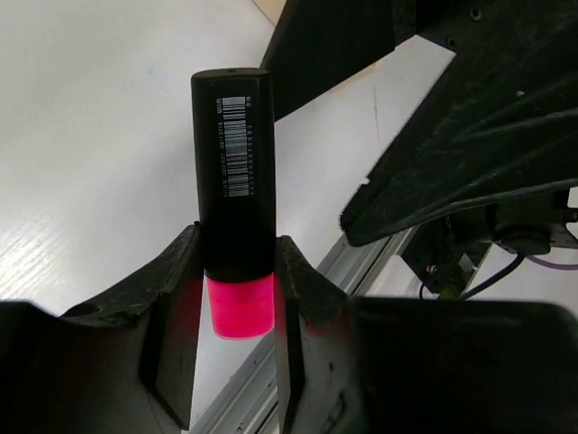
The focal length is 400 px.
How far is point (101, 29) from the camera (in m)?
0.349
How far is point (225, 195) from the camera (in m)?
0.129
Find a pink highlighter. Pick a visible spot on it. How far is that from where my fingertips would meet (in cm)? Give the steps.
Where the fingertips would meet: at (239, 239), depth ≈ 14.9 cm
Pink highlighter: at (231, 98), depth ≈ 11.6 cm
Ahead = object depth − fingertip depth = 11.6 − 14.9 = -3.3 cm
Right of the fingertips ≈ -0.1 cm
Down from the fingertips ≈ -4.5 cm
Total distance = √(ahead² + right² + down²) = √((-3.3)² + (-0.1)² + (-4.5)²) = 5.6 cm
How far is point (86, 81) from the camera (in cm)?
34.0
